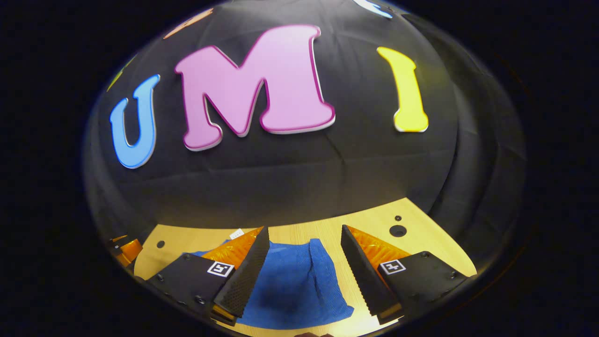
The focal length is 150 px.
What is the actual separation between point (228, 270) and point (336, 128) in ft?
1.048

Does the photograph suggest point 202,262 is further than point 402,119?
No

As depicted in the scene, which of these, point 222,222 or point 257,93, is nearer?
point 257,93

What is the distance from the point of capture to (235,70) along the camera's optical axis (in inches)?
8.55

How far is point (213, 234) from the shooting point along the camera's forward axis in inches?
16.79

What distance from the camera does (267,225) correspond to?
462mm

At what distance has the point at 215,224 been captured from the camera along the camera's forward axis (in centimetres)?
44.1

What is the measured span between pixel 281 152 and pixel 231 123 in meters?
0.132

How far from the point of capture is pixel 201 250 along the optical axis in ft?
1.135

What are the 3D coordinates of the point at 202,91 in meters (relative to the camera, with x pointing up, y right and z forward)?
(0.202, -0.217, 0.227)

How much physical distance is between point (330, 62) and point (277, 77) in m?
0.115

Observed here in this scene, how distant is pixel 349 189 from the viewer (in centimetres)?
40.9

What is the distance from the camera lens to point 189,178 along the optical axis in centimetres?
33.0

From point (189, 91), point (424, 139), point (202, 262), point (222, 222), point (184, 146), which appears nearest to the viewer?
point (202, 262)

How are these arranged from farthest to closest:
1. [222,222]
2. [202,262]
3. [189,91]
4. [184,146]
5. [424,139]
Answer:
[222,222], [424,139], [184,146], [189,91], [202,262]

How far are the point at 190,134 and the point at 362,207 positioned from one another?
22.24 inches

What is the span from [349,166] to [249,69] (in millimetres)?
347

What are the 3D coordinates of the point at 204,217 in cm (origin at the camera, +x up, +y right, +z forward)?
(-17.7, -33.3, 41.6)

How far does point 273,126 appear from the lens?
287mm

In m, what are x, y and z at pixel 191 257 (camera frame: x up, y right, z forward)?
(-0.065, -0.073, 0.063)

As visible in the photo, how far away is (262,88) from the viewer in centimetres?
24.6

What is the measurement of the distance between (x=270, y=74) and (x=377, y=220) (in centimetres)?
53.4

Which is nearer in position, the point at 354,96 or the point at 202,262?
the point at 202,262
